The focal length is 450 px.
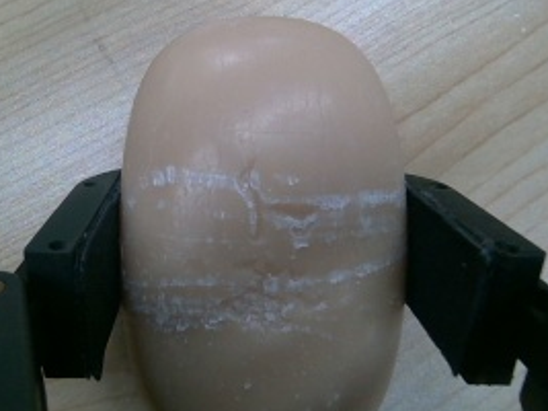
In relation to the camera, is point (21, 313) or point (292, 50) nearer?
point (21, 313)

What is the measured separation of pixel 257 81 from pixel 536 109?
0.251 ft

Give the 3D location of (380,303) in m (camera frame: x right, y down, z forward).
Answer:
(0.018, 0.017, 0.079)

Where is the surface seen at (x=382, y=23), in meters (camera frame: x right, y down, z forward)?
(0.026, -0.043, 0.110)

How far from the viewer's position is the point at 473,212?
81 mm

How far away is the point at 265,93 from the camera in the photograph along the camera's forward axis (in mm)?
74

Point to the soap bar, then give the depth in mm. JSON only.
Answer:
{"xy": [263, 229], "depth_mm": 70}

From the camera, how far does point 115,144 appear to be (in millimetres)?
102

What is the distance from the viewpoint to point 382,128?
82 millimetres

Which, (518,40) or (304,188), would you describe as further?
(518,40)

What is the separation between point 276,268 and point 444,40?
0.076m

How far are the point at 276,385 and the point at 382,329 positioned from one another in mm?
21

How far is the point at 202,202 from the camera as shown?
69 mm

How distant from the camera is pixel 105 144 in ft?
0.333

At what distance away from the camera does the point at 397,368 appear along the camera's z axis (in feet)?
0.367

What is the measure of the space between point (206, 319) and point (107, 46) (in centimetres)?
7.0

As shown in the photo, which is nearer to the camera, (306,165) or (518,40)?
(306,165)

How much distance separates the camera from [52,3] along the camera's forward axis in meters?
0.099
